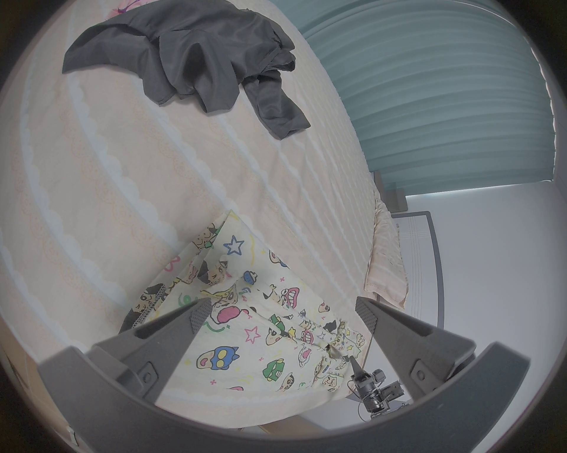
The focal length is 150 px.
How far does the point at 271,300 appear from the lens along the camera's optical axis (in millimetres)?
224

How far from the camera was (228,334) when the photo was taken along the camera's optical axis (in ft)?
0.502

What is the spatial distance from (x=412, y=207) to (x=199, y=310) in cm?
177.3

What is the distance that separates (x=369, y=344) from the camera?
0.699 m

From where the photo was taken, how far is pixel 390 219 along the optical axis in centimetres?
97.8

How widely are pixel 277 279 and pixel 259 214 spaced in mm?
107

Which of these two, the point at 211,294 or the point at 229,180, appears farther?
the point at 229,180

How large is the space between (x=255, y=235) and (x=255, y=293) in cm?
8.1

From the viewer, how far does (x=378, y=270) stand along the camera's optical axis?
0.689m

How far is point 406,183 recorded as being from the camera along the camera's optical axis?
1.313 m

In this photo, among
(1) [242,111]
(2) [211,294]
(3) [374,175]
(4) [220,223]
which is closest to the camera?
(2) [211,294]

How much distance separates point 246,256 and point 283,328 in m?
0.152

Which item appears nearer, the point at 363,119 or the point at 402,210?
the point at 363,119

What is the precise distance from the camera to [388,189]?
147.8cm

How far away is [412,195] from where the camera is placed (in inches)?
51.81

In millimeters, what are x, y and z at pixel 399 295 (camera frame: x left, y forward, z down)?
(-698, 732, 416)

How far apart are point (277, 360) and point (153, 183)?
307mm

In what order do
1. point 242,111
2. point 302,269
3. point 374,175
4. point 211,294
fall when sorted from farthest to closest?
point 374,175 → point 302,269 → point 242,111 → point 211,294

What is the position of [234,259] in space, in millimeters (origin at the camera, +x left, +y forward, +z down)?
(59, 183, 41)

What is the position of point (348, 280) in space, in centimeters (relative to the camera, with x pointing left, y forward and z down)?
(-22.5, 48.2, 18.3)

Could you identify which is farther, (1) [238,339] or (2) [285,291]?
(2) [285,291]

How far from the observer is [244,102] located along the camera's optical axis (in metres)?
0.217

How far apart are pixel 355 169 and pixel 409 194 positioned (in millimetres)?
1184
